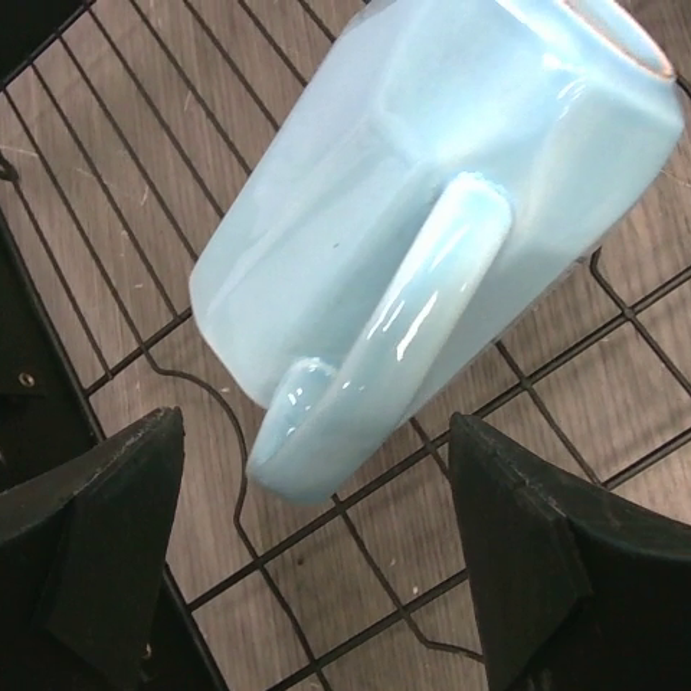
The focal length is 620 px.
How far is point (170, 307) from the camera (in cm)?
24.0
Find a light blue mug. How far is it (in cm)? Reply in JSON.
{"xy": [475, 140], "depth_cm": 11.3}
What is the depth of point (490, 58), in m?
0.109
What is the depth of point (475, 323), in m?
0.129
